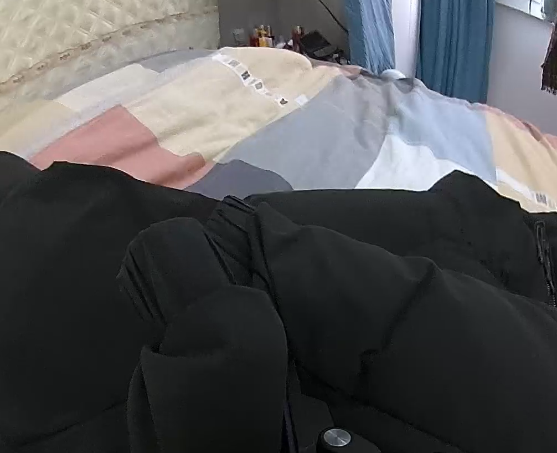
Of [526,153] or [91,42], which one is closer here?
[526,153]

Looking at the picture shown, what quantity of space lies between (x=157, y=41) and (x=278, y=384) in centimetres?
86.9

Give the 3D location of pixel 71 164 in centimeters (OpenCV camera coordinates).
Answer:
(-13.2, -4.5, 18.9)

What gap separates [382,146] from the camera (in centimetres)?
39.4

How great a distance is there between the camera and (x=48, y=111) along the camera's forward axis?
392 mm

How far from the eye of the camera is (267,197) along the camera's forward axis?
0.802 ft

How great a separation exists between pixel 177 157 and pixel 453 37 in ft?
5.751

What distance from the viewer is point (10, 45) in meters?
0.419

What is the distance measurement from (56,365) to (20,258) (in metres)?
0.064

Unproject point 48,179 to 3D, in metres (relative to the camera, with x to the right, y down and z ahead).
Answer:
(-0.145, -0.036, 0.181)

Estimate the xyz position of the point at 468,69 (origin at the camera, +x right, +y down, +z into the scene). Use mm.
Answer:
(1017, -887, 1493)

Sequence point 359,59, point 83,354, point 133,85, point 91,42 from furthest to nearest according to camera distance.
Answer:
point 359,59
point 91,42
point 133,85
point 83,354

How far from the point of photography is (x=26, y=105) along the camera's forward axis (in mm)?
427

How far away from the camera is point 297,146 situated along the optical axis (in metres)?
0.385

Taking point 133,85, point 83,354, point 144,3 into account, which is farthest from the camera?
point 144,3

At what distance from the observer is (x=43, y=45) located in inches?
18.87

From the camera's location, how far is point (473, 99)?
157.6 cm

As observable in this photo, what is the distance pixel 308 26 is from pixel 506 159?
3.214 ft

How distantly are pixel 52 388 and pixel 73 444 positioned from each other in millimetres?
29

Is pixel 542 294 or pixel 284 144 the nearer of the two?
pixel 542 294

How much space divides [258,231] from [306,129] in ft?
1.007

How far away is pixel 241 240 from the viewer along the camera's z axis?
0.148 meters

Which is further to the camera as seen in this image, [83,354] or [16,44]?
[16,44]
